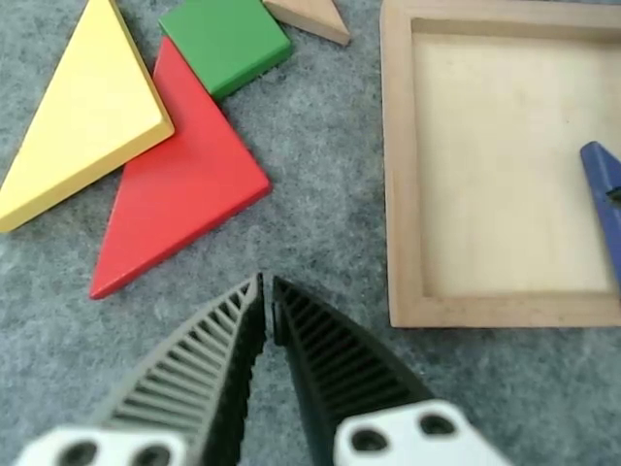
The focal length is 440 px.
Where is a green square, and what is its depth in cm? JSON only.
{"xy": [223, 39], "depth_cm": 15.6}
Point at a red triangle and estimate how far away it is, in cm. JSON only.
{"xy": [179, 183], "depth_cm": 14.6}
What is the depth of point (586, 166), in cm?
16.3
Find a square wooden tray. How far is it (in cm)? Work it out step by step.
Pixel: (484, 166)
Edge pixels: (384, 164), (582, 164)
Size in the image = 582 - 384 = 198 px
Real size ≈ 7.6 cm
Depth = focal length × real size / size in the image = 440 × 7.6 / 198 = 16.9 cm
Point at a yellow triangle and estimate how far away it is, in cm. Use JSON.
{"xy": [82, 116], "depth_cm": 14.1}
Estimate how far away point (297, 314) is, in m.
0.119
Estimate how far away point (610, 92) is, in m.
0.171
